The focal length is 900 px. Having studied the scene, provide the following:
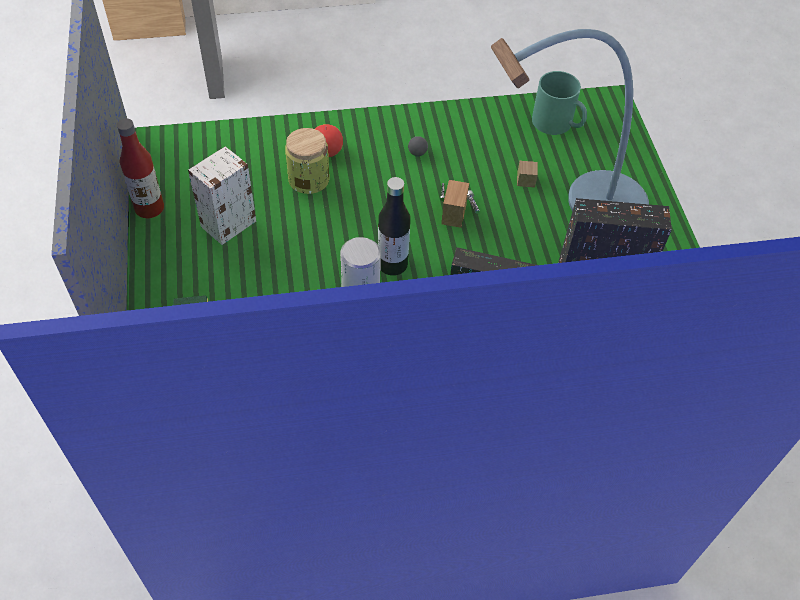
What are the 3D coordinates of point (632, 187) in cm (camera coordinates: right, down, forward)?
(49.0, -23.7, 190.7)

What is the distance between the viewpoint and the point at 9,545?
2.19 metres

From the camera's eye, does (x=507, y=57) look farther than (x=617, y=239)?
No

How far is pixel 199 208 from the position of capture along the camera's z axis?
1.77m

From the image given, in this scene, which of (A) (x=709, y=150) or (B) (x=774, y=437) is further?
(A) (x=709, y=150)

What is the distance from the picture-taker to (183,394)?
112.7 cm

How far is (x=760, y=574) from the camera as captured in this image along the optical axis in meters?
2.21

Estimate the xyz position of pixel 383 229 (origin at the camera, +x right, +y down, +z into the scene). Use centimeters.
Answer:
(-3.1, -13.0, 167.3)

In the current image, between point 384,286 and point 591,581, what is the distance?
51.24 inches

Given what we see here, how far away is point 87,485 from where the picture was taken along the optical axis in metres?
1.28

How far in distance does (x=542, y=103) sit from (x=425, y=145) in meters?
0.27

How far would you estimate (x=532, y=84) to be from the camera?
322.0cm

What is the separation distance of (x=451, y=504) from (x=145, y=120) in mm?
2015

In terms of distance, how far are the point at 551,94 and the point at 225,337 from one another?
124.0 centimetres

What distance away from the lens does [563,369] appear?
48.46 inches

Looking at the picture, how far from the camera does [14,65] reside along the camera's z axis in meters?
3.19

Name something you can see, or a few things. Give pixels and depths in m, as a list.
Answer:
- jar (307, 160): 1.812 m
- box (223, 195): 1.712 m

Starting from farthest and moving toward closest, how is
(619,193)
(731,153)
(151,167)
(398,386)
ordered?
(731,153)
(619,193)
(151,167)
(398,386)
